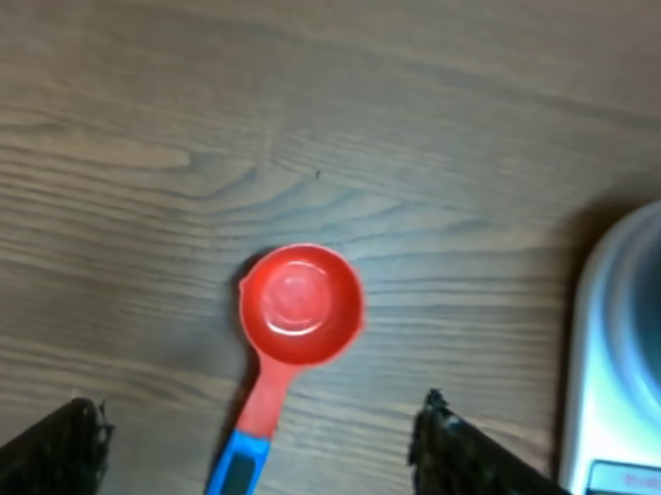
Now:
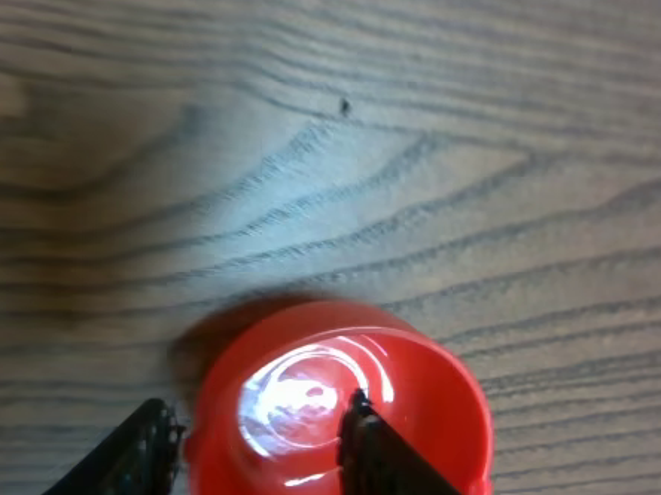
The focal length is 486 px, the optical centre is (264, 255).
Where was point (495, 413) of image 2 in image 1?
[388, 325]
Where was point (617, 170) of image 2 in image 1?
[450, 212]
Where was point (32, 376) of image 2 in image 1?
[174, 273]
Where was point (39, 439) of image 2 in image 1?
[173, 302]
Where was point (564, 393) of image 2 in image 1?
[426, 320]
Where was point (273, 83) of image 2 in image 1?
[287, 162]
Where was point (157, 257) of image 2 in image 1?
[233, 228]
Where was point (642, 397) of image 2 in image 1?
[471, 330]
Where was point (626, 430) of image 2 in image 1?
[462, 347]
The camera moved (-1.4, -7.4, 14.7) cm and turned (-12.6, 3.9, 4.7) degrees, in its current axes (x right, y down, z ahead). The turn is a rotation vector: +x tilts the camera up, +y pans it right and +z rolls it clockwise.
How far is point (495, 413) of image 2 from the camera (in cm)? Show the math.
In image 1: (388, 325)
Lens distortion: small
With the camera's turn undone = (388, 325) rotated by (12.6, -3.9, -4.7) degrees = (354, 209)
Shift in y = 209 − 413 = -204 px
Pixels from centre = 209 − 255 = -46 px
Depth = (focal length × move down − pixels from centre × move ahead) ÷ shift = (486 × (-7.4) − (-46) × 14.7) ÷ (-204) = (-3596.4 − (-676.2)) ÷ (-204) = -2920.2 ÷ (-204) = 14.3 cm
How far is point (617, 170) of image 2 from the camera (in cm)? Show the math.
In image 1: (450, 212)
Lens distortion: small
With the camera's turn undone = (450, 212) rotated by (12.6, -3.9, -4.7) degrees = (412, 88)
Shift in x = 412 − 617 = -205 px
Pixels from centre = 412 − 264 = 148 px
Depth = (focal length × move right − pixels from centre × move ahead) ÷ shift = (486 × (-1.4) − 148 × 14.7) ÷ (-205) = (-680.4 − 2175.6) ÷ (-205) = -2856 ÷ (-205) = 13.9 cm
